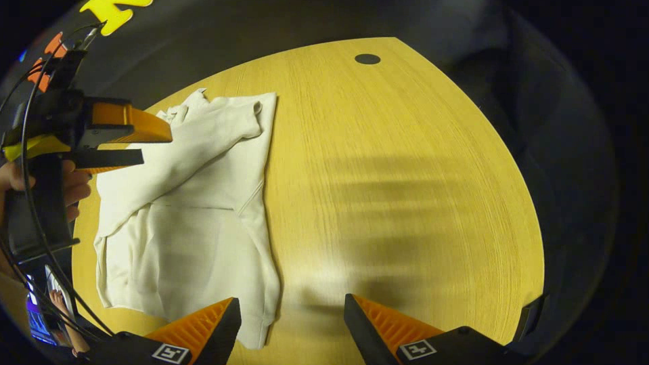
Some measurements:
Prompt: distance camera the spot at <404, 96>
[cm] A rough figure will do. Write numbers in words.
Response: Thirty-three centimetres.

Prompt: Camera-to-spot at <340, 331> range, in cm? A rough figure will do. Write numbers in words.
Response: Nineteen centimetres.

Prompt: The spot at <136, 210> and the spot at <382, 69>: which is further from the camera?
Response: The spot at <382, 69>.

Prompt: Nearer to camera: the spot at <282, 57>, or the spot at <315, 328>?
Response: The spot at <315, 328>.

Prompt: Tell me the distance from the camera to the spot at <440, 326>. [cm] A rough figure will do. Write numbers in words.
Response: Seventeen centimetres.

